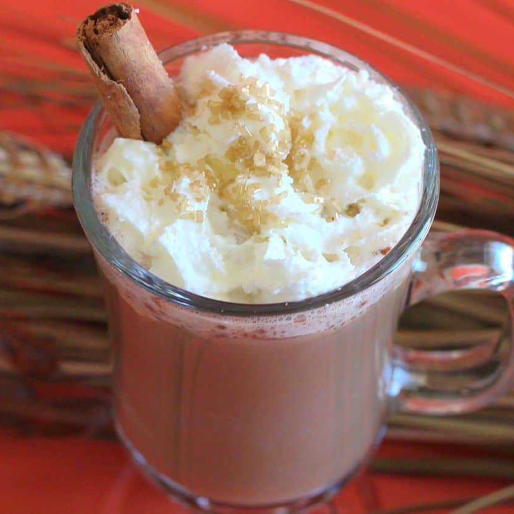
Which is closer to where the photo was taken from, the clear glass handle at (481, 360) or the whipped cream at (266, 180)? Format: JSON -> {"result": "whipped cream"}
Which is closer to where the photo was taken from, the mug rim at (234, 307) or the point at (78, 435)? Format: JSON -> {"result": "mug rim at (234, 307)"}
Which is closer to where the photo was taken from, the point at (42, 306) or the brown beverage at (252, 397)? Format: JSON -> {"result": "brown beverage at (252, 397)"}
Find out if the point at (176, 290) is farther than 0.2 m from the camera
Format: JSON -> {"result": true}
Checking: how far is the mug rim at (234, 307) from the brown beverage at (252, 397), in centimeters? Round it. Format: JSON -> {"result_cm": 4}
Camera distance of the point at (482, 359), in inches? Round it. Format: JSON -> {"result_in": 14}
